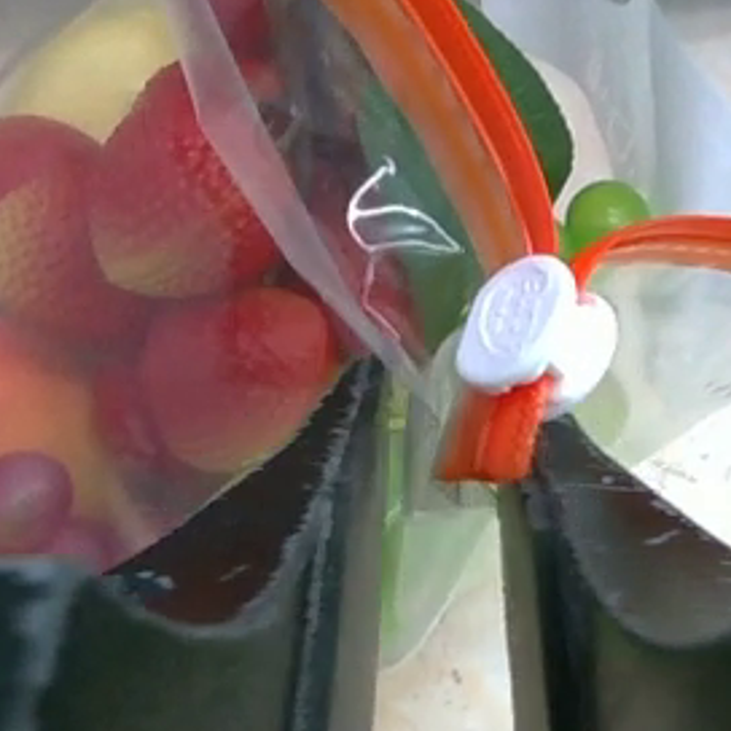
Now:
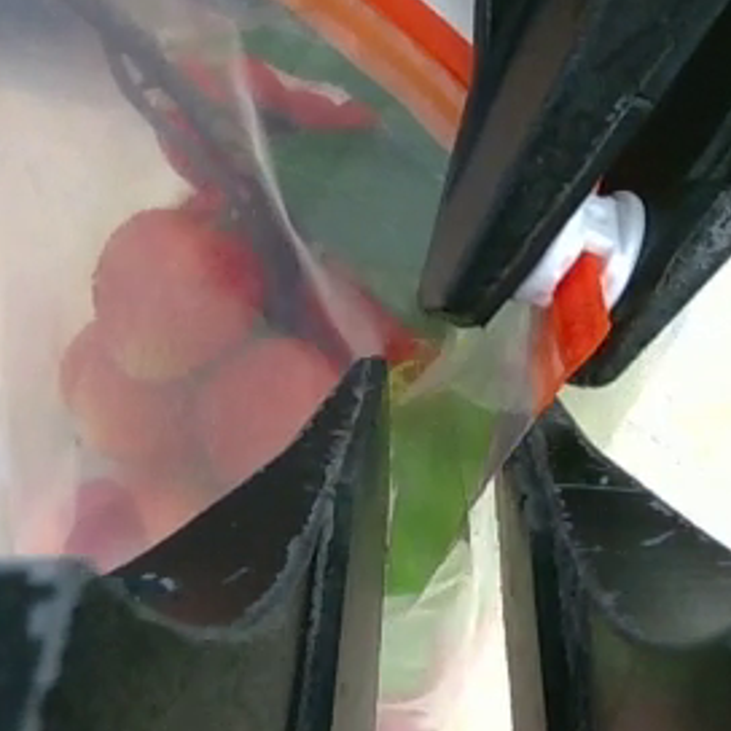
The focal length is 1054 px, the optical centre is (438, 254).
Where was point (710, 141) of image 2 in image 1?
moved
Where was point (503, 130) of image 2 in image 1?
moved
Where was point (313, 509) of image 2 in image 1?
on the gripper
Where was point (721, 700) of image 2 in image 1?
on the gripper
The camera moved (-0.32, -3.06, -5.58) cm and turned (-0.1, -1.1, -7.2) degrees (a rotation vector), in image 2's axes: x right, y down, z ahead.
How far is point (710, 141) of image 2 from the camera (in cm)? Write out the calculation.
Match in image 1: it moved, so can't triangulate
Depth by eye ≈ 10.0 cm
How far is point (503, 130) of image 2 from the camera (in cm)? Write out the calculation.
Match in image 1: it moved, so can't triangulate
Depth by eye ≈ 10.7 cm
